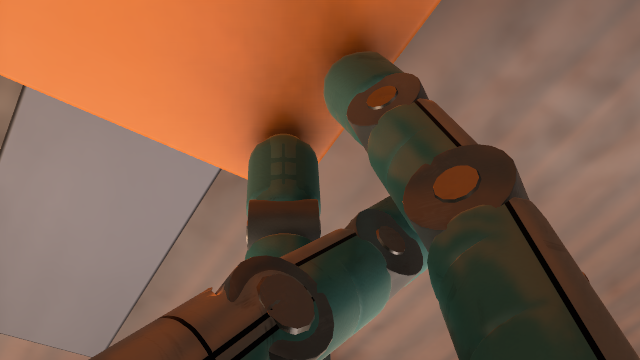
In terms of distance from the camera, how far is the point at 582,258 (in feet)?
0.983

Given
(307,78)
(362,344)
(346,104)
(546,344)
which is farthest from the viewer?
(362,344)

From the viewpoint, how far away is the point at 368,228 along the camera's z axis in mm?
109

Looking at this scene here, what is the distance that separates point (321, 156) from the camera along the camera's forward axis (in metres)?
0.161

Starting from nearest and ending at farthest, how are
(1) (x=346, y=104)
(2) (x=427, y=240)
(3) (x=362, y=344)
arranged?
(2) (x=427, y=240)
(1) (x=346, y=104)
(3) (x=362, y=344)

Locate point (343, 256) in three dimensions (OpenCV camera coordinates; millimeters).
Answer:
(4, 13, 99)

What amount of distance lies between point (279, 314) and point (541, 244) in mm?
36

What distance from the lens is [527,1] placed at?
210 millimetres

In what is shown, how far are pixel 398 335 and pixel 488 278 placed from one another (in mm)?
272

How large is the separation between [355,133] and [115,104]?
0.064 metres

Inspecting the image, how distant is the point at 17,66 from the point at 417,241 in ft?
0.335

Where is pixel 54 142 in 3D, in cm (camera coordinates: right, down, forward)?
(-9.8, -1.4, 21.4)

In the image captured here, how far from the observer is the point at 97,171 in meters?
0.223

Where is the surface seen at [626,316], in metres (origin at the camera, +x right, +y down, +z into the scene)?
(0.177, 0.079, 0.333)

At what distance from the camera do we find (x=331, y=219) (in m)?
0.270

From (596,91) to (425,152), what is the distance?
6.85 inches

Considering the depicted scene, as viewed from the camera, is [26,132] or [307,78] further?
[26,132]

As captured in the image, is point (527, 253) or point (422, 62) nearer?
point (527, 253)

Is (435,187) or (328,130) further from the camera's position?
(328,130)

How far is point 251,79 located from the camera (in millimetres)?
144

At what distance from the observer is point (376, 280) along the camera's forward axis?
10.1cm

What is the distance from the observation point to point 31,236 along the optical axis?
24.2 cm

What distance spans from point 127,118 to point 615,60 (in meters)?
0.187
